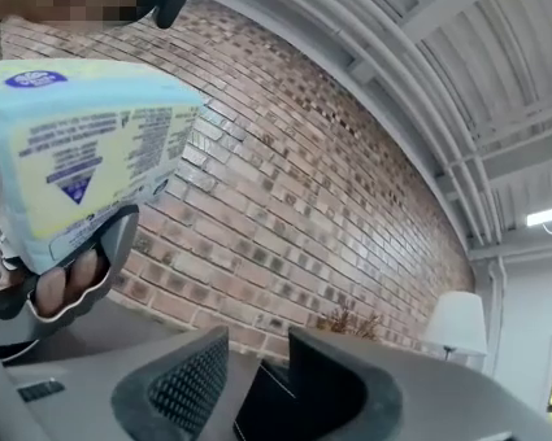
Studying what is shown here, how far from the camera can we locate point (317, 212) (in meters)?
0.773

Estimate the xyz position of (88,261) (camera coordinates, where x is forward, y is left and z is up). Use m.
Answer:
(0.092, 0.119, -0.025)

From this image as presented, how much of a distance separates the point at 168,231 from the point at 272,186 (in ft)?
1.237

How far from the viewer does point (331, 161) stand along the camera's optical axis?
2.978 ft

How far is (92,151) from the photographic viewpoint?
59mm

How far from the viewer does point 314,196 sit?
786 millimetres

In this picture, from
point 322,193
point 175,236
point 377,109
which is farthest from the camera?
point 377,109

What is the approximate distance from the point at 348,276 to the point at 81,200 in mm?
855

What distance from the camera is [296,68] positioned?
3.295 ft

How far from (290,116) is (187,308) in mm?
858

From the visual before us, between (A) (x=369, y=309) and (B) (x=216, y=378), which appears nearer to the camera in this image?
(B) (x=216, y=378)

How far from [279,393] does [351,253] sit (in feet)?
2.474

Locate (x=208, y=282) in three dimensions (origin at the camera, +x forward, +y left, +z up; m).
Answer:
(0.499, 0.183, -0.169)

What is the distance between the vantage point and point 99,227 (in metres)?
0.096

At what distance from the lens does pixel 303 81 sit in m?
0.993

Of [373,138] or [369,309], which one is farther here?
[373,138]

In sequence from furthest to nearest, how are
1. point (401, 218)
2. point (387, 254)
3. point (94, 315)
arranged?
point (401, 218), point (387, 254), point (94, 315)

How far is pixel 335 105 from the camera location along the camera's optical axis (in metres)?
1.090

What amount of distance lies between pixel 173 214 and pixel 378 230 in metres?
0.956

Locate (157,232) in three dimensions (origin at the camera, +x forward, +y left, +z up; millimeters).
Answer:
(459, 309, -30)

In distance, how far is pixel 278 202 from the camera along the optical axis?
68.4 centimetres

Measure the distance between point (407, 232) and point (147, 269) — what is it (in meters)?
1.399

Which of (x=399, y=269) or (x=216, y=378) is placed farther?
(x=399, y=269)
